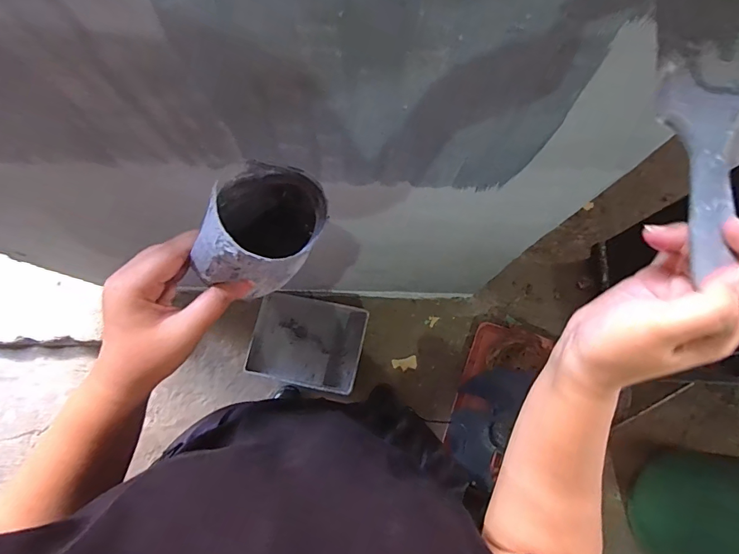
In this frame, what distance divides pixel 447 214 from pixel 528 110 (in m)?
1.021

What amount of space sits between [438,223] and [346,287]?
389mm

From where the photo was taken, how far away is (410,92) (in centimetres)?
41.1

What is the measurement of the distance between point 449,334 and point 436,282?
0.621 ft

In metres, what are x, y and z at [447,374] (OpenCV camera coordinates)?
(0.270, 0.333, 1.435)

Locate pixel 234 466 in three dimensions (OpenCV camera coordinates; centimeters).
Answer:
(-9.3, 13.3, 30.5)

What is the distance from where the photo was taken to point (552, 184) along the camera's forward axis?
52.49 inches

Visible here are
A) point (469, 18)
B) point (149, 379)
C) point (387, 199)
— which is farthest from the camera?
point (387, 199)

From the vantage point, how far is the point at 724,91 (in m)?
0.233

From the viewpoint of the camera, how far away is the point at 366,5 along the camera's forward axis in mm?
316

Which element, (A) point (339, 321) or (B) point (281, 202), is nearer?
(B) point (281, 202)

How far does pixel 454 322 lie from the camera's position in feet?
4.914

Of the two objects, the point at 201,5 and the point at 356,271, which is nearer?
the point at 201,5

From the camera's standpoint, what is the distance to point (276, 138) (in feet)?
1.724

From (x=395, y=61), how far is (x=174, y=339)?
0.293 meters

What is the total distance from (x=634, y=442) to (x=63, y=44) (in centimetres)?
188.1

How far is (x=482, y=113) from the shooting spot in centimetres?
44.0

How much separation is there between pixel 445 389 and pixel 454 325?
22.5 cm

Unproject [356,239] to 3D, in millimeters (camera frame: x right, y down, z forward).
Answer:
(-40, -127, 1433)

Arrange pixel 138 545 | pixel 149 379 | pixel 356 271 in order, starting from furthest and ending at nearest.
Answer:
pixel 356 271 → pixel 149 379 → pixel 138 545

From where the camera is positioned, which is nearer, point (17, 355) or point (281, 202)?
point (281, 202)

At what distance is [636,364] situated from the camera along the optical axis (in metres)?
0.258

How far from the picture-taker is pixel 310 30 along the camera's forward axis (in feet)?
1.135
